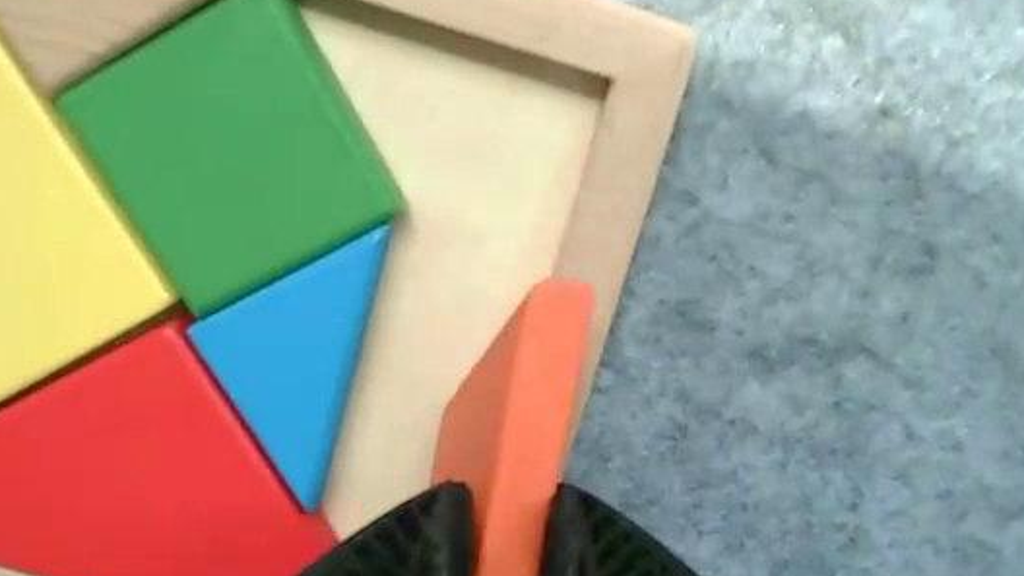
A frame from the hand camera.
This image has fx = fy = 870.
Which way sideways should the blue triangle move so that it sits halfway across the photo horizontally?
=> Right
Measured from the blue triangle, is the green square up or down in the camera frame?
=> Up
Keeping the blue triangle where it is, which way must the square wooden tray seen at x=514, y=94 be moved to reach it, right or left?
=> Left
